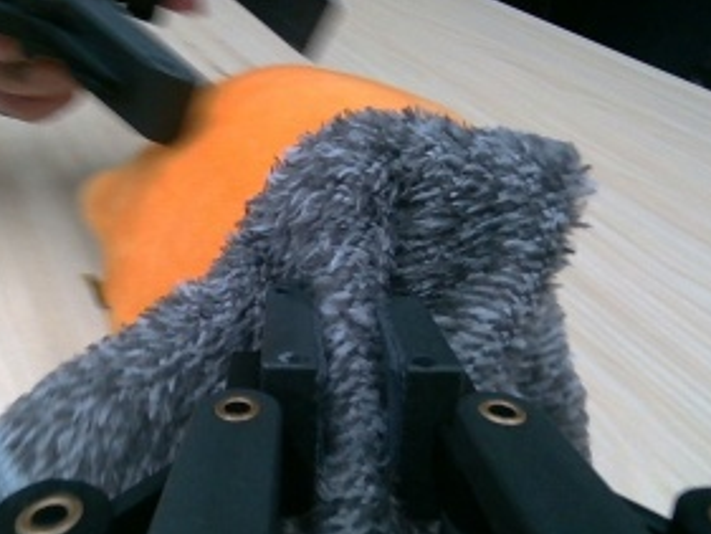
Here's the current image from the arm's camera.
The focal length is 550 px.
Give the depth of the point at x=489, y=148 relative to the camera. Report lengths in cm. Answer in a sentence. The point at x=489, y=148 lies at roughly 11.3 centimeters from the camera.
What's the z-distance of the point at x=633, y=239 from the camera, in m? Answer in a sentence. The point at x=633, y=239 sits 0.300 meters from the camera.
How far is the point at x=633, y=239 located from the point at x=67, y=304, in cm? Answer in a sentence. The segment joining the point at x=633, y=239 and the point at x=67, y=304 has a length of 27.3 centimeters.
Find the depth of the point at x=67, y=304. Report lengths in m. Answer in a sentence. Looking through the camera, the point at x=67, y=304 is about 0.209 meters away.
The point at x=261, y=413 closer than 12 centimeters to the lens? Yes
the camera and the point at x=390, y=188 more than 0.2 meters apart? No
